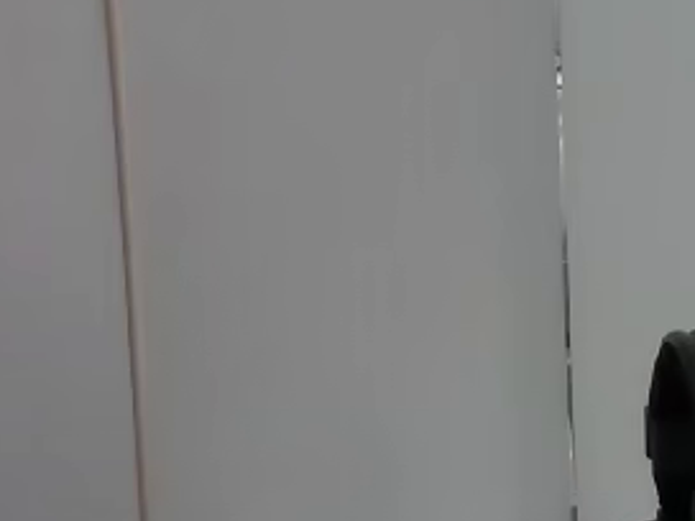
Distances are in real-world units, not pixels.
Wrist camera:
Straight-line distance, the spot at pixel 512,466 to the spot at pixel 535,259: 0.134 m.
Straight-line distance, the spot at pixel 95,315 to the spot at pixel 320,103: 0.194 m.
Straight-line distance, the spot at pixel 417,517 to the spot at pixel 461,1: 0.301 m.
